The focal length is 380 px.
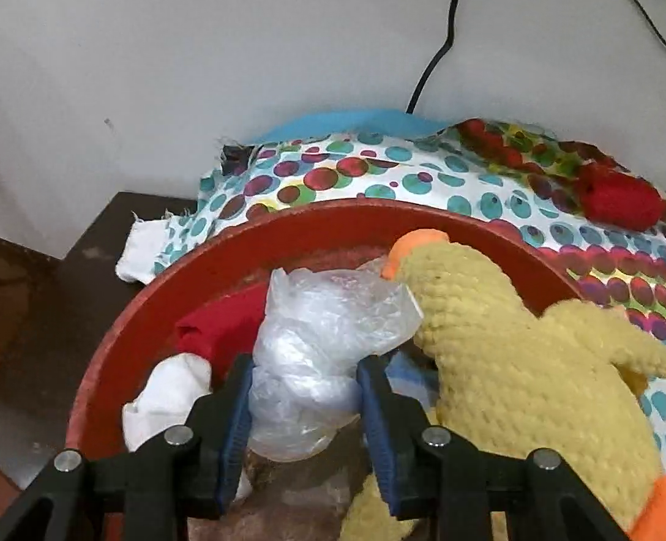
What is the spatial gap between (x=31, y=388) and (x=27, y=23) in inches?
21.87

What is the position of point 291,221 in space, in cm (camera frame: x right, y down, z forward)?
(-2.9, -3.4, 25.9)

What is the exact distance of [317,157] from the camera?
32.2 cm

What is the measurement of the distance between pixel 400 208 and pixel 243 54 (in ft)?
0.853

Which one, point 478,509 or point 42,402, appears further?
point 42,402

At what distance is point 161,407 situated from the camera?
0.511 ft

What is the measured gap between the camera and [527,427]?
0.363ft

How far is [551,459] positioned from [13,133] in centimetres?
95.7

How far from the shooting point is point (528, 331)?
0.134 meters

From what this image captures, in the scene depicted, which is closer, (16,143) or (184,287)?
(184,287)

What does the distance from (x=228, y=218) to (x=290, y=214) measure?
7.0 cm

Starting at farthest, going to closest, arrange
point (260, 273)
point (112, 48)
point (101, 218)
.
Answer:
1. point (101, 218)
2. point (112, 48)
3. point (260, 273)

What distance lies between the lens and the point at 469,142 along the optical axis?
350mm

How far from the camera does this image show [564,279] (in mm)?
212

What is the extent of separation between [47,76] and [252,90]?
0.395 m

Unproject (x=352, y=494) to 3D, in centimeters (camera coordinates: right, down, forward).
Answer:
(1.2, 12.0, 17.5)

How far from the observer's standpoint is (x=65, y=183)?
64.4 centimetres

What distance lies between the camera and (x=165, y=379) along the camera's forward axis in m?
0.164

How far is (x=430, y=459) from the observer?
7.3cm

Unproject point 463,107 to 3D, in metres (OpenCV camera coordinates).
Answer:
(0.135, -0.164, 0.341)

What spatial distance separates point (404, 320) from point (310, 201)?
0.585 ft

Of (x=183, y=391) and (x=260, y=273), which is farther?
(x=260, y=273)

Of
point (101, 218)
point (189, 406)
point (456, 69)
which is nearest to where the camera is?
point (189, 406)
